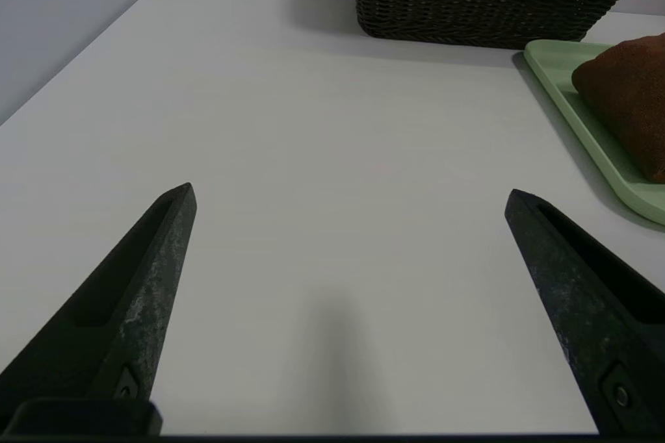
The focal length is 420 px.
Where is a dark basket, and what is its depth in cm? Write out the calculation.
Pixel: (498, 12)
Edge pixels: (357, 12), (606, 12)
Apparent size = 606 − 357 = 249 px
True size ≈ 24.0 cm
Distance from the camera = focal length × true size ÷ apparent size = 420 × 24.0 ÷ 249 = 40.5 cm
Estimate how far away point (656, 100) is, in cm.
28.1
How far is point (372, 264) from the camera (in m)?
0.226
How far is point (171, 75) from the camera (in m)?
0.364
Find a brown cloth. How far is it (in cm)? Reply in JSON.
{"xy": [654, 86], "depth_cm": 28.6}
